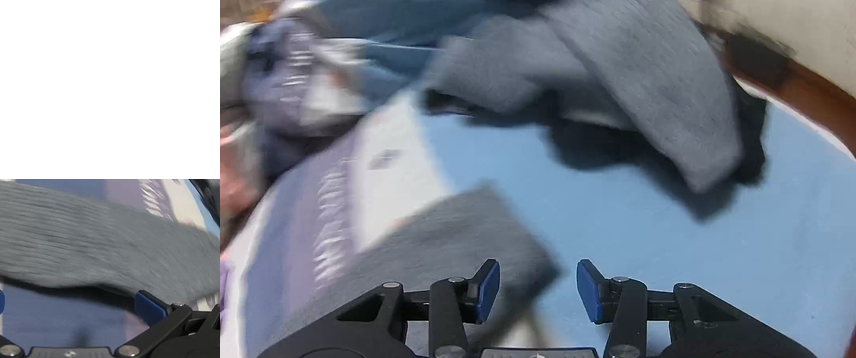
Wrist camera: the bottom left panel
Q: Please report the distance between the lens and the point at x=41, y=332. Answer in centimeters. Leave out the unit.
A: 18.5
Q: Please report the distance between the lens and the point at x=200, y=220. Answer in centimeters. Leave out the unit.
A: 43.6
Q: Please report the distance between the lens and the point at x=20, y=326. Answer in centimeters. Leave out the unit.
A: 17.5
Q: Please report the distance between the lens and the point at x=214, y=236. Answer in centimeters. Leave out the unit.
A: 38.3
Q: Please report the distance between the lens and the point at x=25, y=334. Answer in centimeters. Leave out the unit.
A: 17.6
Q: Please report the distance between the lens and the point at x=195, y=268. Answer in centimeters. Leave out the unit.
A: 30.0
